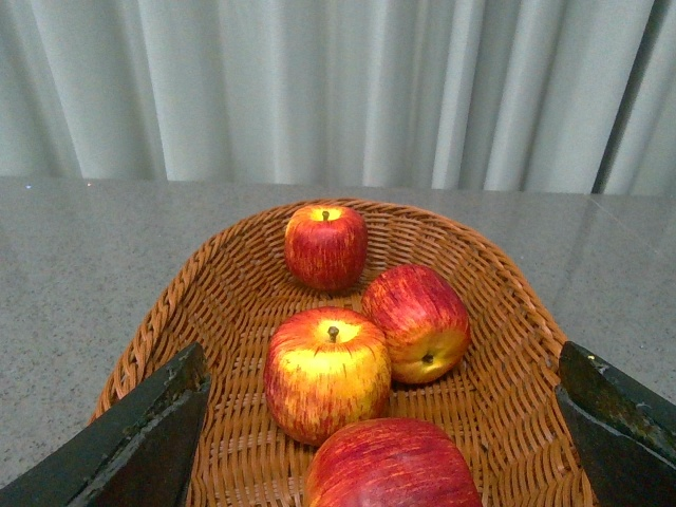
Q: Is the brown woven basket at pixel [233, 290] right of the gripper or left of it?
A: left
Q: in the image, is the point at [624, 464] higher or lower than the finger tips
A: lower
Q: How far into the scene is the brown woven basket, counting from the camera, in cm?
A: roughly 33 cm
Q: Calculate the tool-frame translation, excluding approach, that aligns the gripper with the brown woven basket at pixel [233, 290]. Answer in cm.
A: 9 cm left, then 12 cm down
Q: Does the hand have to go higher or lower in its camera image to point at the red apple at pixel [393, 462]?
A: down
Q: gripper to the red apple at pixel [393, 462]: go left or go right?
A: right
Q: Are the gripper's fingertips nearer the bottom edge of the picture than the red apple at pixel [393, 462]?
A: no
